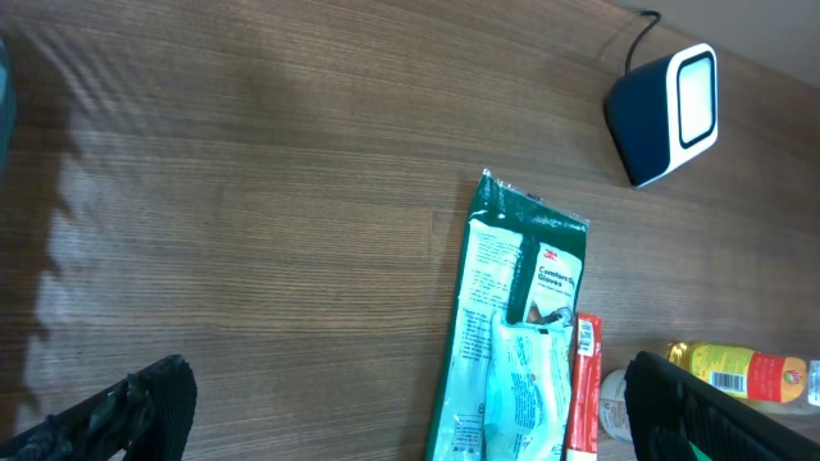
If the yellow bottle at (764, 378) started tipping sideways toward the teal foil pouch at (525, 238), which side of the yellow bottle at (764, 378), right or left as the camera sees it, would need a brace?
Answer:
left
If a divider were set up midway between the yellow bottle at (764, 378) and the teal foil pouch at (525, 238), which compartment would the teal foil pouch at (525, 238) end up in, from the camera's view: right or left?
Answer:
left
